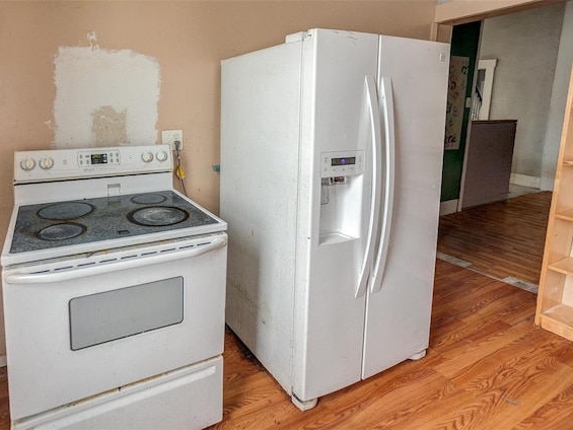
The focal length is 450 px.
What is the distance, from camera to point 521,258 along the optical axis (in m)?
4.00

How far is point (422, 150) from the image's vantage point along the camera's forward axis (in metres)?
2.06

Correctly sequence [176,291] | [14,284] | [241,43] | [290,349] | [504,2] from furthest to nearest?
[504,2], [241,43], [290,349], [176,291], [14,284]

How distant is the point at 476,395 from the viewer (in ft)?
6.91

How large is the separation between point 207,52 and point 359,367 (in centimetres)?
174

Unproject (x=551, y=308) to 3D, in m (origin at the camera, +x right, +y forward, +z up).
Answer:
(1.66, 2.84, -0.59)

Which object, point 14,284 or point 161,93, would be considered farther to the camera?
point 161,93

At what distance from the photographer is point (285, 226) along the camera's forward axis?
193 centimetres

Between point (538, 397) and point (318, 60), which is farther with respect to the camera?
point (538, 397)

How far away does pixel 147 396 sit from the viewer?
1.62 meters

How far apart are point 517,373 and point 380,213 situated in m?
1.17

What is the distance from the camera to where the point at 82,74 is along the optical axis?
204 cm

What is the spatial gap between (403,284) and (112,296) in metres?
1.31

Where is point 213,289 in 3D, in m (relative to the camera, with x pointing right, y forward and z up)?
(-0.27, 1.68, -0.28)

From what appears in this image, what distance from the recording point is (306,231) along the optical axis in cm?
180

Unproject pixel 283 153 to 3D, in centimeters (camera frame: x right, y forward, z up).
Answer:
(-1, 188, 26)

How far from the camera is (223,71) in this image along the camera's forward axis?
7.69 ft

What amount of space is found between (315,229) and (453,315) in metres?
1.58

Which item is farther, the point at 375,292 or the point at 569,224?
the point at 569,224

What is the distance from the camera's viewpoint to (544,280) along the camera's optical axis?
9.05 ft

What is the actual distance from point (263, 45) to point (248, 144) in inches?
28.6

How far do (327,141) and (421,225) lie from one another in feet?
2.37

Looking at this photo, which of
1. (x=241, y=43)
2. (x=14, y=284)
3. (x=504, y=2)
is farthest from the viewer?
(x=504, y=2)
